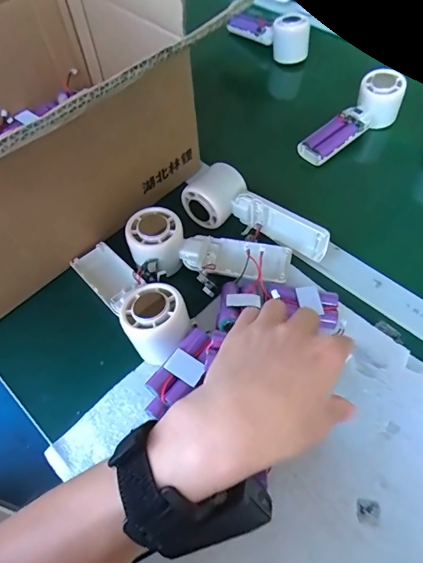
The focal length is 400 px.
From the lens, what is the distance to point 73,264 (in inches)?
17.03

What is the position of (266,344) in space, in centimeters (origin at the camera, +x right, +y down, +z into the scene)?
(3.3, 3.8, 24.2)

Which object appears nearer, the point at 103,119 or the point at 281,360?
the point at 281,360

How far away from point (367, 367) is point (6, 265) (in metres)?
0.360

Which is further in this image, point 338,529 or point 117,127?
point 117,127

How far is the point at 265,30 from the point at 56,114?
570 mm

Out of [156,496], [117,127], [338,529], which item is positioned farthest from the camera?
[117,127]

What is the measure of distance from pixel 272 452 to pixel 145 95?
0.333 m

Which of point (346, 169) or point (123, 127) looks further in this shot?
point (346, 169)

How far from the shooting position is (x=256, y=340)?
24.7 cm

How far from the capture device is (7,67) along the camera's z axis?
1.599 ft

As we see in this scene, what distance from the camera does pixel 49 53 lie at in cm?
51.6

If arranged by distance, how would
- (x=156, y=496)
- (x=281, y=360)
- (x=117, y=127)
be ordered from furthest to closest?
(x=117, y=127) → (x=281, y=360) → (x=156, y=496)

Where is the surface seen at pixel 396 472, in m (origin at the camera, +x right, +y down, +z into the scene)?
(0.145, 0.151, 0.317)

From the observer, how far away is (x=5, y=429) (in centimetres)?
131.1

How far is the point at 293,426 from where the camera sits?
21.5 cm

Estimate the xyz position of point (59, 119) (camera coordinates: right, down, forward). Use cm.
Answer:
(-8.7, -9.3, 23.1)

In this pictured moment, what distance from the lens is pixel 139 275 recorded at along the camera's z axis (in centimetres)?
40.0

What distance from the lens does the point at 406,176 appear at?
576 millimetres

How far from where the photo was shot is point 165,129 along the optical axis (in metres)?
0.427

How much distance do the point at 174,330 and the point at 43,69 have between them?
41.0 cm

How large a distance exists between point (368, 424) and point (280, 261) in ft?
0.552

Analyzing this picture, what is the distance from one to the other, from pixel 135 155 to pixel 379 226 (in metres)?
0.379
